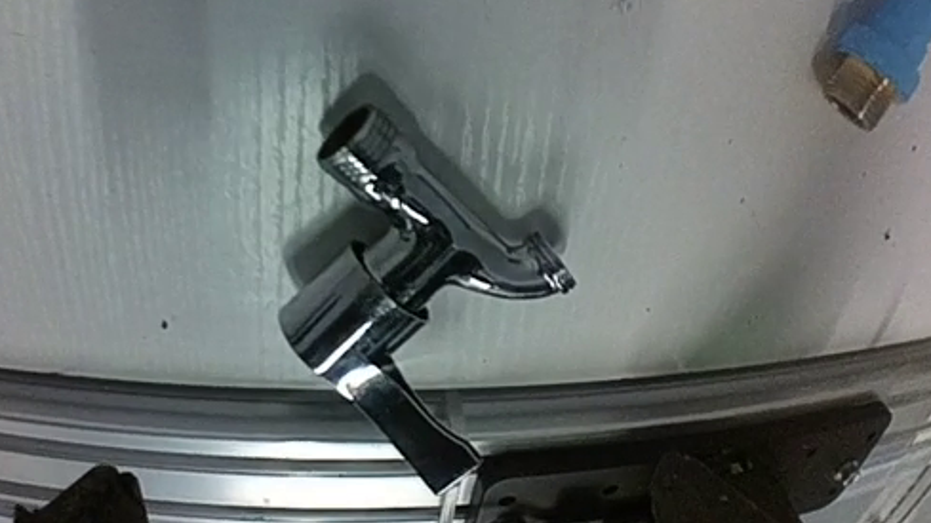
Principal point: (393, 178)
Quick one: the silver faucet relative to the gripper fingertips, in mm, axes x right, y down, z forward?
(-10, -18, 70)
